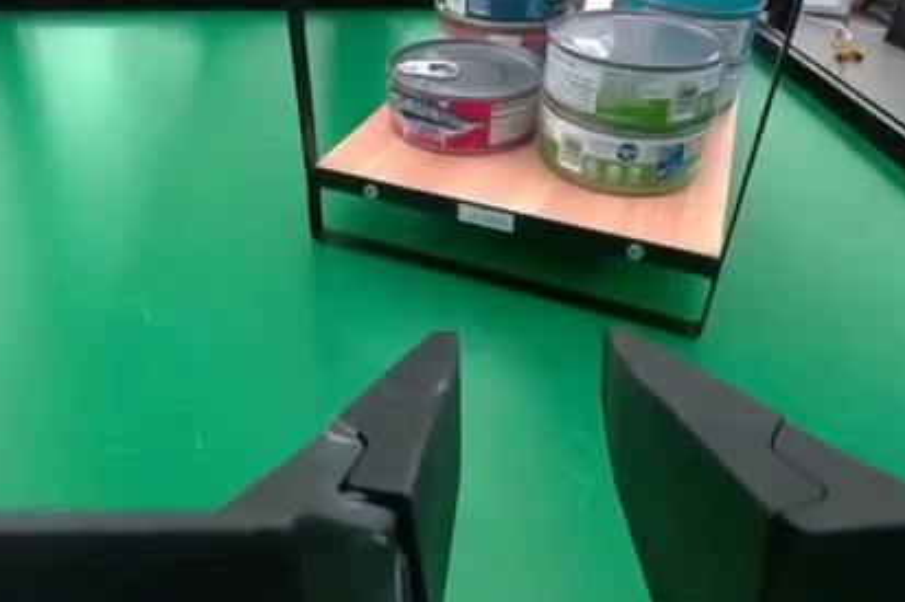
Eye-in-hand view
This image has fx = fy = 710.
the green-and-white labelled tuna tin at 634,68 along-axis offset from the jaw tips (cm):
22
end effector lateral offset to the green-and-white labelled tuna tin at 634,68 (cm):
7 right
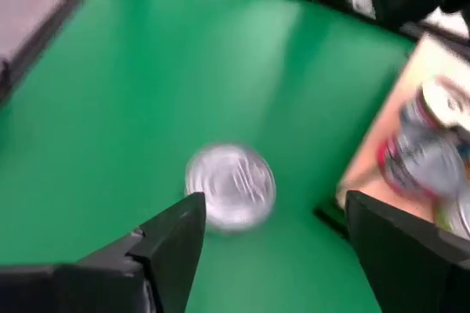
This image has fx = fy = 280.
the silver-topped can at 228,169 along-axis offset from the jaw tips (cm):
15
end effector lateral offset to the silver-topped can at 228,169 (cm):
3 left
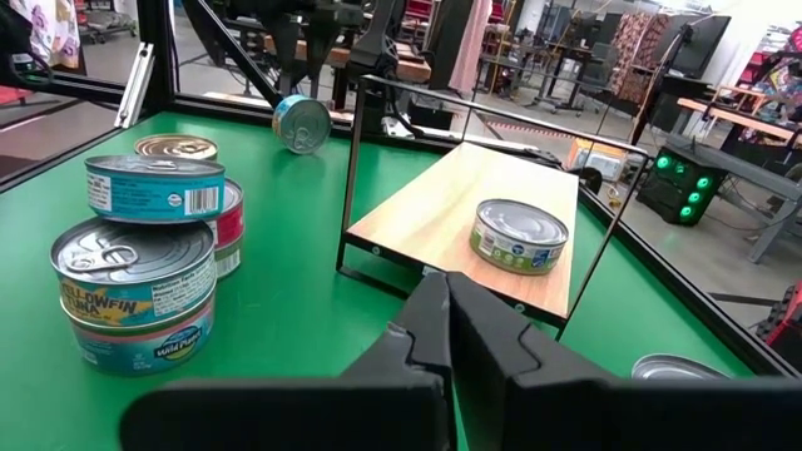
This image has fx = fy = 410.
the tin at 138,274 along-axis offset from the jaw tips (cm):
10
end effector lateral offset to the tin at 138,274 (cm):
15 left
